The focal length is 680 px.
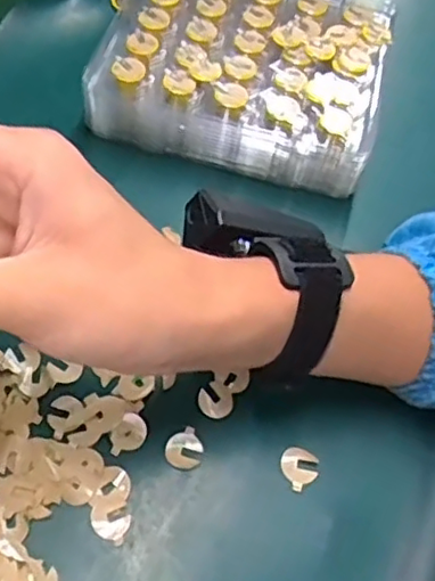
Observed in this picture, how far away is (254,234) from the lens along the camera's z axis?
32.7cm

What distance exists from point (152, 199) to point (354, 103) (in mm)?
139

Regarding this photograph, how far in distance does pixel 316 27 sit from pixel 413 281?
204mm

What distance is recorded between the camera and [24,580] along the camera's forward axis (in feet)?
0.965

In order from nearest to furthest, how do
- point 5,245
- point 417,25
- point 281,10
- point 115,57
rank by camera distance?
point 5,245 < point 115,57 < point 281,10 < point 417,25

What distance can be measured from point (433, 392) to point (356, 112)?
0.560 ft

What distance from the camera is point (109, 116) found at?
1.359ft

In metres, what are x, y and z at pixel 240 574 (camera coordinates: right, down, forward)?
(0.010, 0.124, 0.310)

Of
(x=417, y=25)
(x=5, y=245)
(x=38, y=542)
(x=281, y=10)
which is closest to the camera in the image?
(x=5, y=245)

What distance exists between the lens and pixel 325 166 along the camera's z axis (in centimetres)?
40.1

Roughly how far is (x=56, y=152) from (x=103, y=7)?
0.298 meters

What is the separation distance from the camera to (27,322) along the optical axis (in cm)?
23.6

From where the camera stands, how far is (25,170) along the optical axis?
0.240 meters

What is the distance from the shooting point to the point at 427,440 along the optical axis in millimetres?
348

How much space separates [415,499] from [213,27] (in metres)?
0.297

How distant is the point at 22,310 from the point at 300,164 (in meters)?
0.222

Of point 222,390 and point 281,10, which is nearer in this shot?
point 222,390

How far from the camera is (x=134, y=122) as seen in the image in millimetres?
413

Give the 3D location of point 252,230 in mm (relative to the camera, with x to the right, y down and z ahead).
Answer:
(16, -29, 327)

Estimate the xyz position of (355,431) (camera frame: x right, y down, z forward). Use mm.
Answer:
(67, 68, 344)

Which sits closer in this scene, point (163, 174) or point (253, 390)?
point (253, 390)

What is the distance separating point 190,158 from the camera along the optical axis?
0.426 metres

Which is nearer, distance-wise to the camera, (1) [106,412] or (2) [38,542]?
(2) [38,542]
